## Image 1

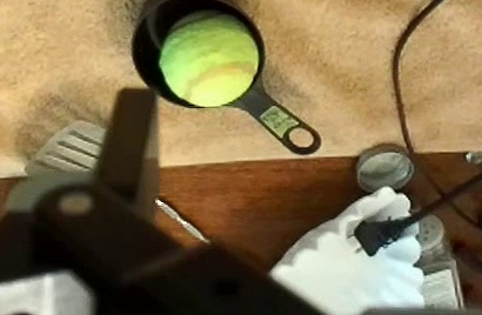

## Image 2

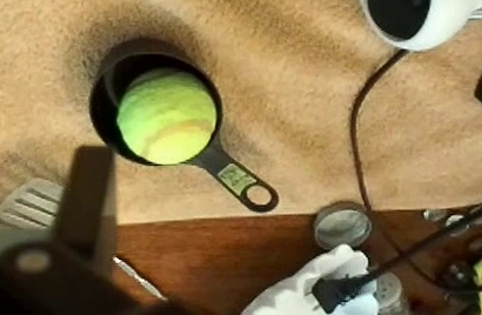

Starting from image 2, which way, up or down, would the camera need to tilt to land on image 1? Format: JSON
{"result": "down"}
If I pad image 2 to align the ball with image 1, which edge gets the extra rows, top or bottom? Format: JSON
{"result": "bottom"}
